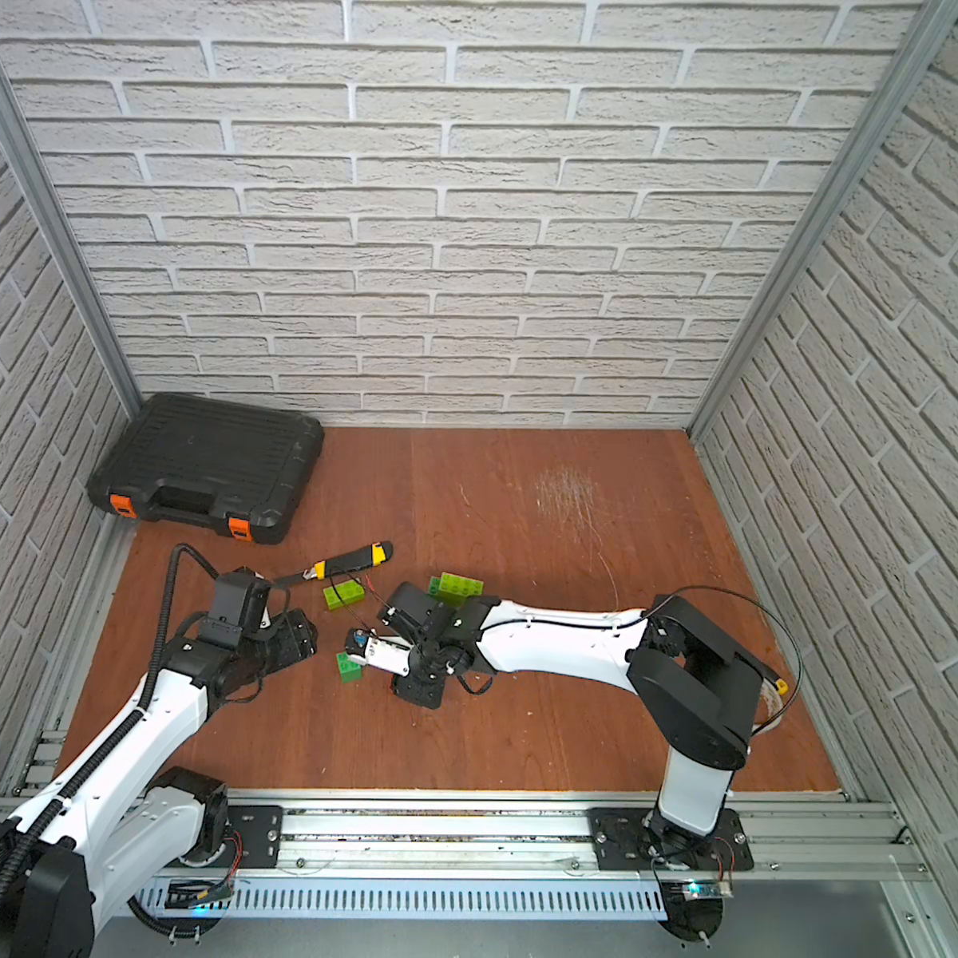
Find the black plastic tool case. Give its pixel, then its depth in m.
(190, 459), 1.079 m
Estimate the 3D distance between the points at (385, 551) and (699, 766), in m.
0.600
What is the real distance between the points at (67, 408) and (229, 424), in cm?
27.8
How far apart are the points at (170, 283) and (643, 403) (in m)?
0.966
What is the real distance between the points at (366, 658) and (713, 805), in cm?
42.1
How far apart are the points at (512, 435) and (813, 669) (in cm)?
65.8
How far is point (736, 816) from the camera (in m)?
0.773
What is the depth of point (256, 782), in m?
0.803
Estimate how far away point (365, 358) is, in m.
1.146
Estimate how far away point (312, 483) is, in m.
1.139
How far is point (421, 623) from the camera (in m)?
0.696
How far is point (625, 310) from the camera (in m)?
1.064
